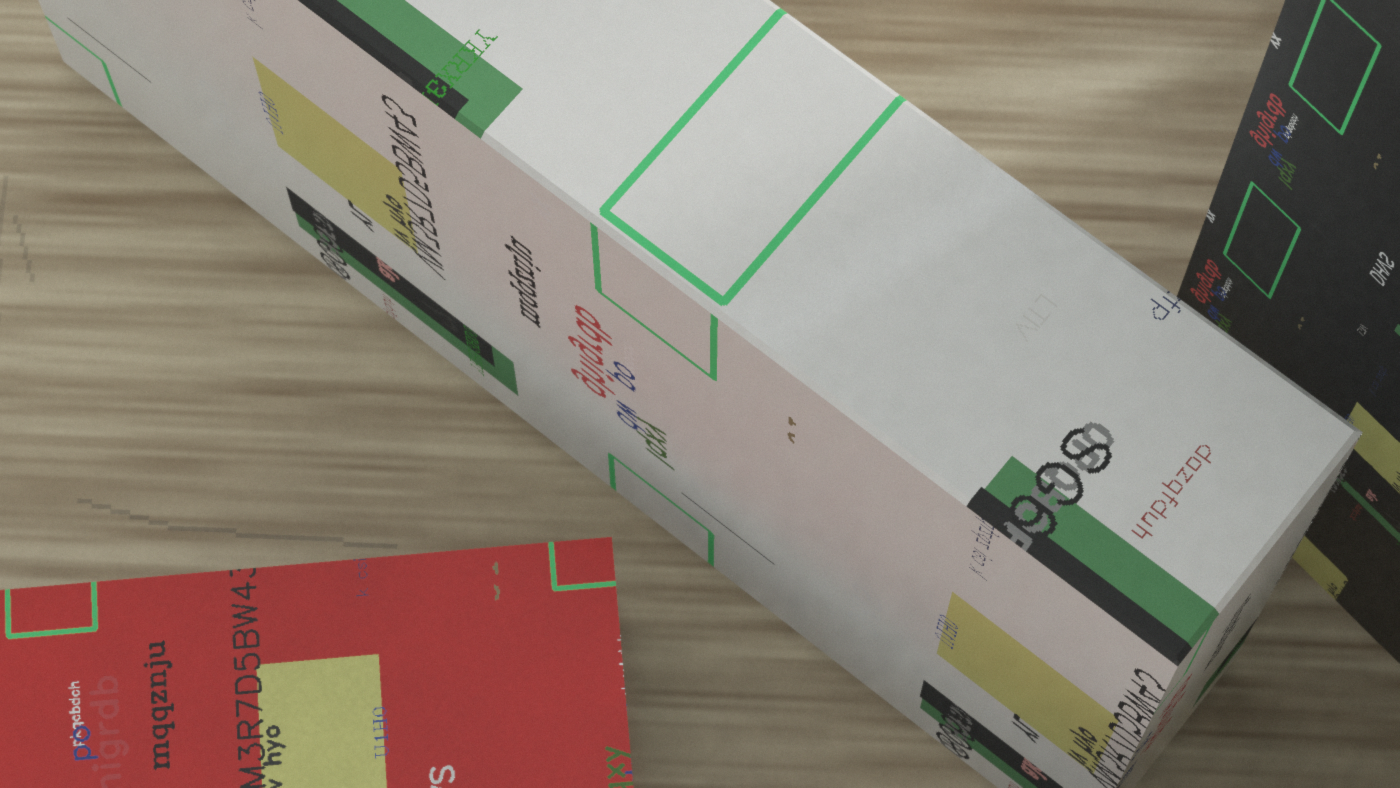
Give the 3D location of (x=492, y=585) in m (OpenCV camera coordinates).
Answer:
(-0.028, 0.025, 0.450)

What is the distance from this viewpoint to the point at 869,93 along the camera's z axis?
1.309ft

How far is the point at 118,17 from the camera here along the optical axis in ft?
1.533

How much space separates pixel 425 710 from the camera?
1.457 feet

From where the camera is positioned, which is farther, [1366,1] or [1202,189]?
[1202,189]

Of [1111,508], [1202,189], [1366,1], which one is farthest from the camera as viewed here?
[1202,189]

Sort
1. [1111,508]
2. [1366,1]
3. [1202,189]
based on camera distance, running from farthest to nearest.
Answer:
1. [1202,189]
2. [1111,508]
3. [1366,1]

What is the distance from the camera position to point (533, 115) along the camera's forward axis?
15.66 inches

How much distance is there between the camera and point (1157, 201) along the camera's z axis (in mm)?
503

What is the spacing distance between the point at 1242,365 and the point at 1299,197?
0.082 feet

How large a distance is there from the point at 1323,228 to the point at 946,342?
49mm

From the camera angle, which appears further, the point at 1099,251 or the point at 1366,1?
the point at 1099,251

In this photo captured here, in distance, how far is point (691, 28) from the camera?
1.318 feet

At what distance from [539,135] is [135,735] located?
10.4 centimetres

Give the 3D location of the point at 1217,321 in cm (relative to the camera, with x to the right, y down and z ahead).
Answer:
(6.8, -1.0, 44.6)

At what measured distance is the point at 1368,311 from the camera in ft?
1.331

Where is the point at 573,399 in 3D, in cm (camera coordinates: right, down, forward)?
(-1.7, 0.1, 46.3)

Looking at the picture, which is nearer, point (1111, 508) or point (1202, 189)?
point (1111, 508)

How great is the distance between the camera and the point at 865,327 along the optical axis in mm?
389

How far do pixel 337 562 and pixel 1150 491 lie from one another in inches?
4.78

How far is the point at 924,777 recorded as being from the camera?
1.554ft

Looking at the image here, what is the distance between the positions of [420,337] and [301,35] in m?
0.088

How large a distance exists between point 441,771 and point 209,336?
8.8cm
